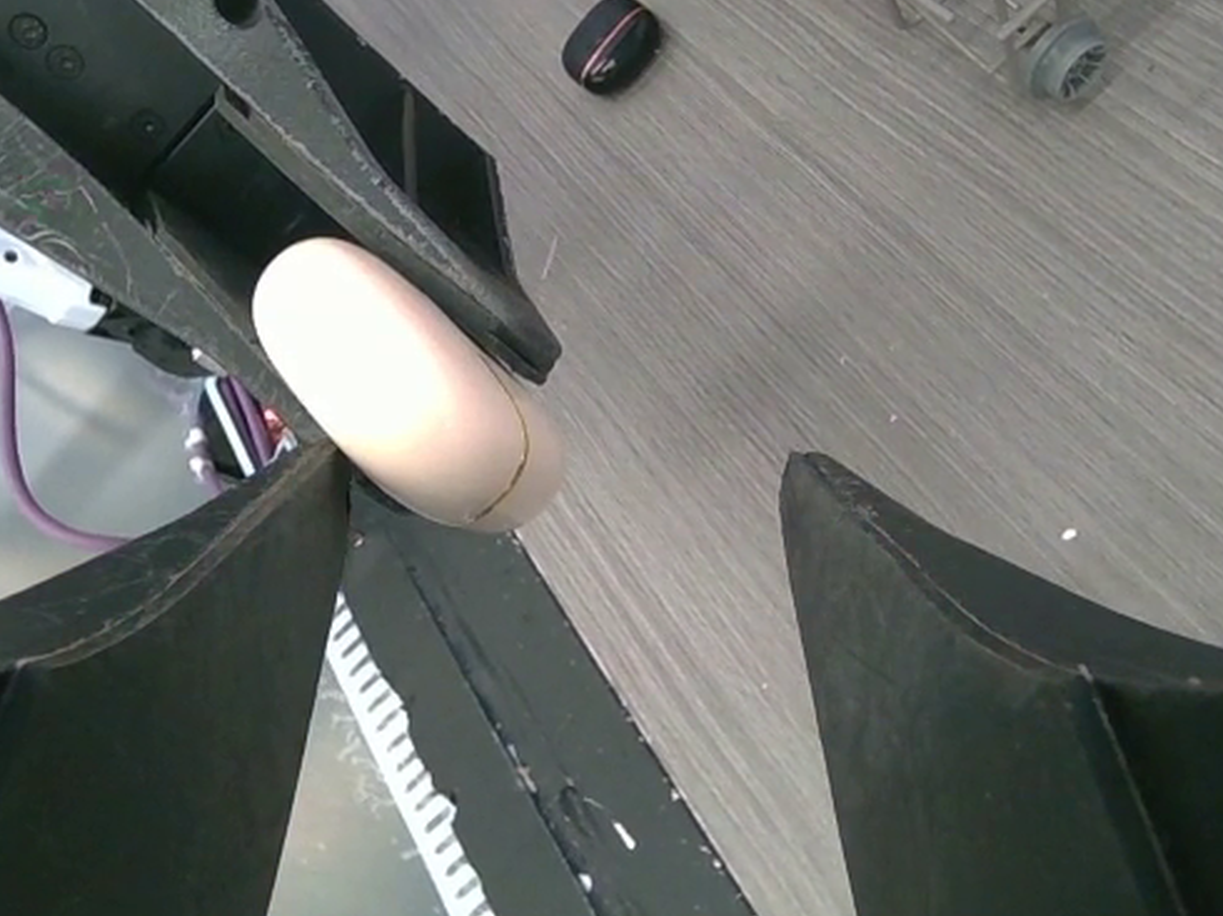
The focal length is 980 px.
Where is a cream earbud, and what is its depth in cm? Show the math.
Position in the image: (403, 390)
Opposite edges: (269, 268), (535, 513)
Size in pixels = sqrt((535 - 269)**2 + (513 - 268)**2) = 362 px
Actual size ~ 5.5 cm
Depth = focal length * actual size / size in pixels = 980 * 5.5 / 362 = 14.9 cm
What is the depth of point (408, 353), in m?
0.14
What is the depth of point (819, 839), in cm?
38.0
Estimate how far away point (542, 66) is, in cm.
55.9
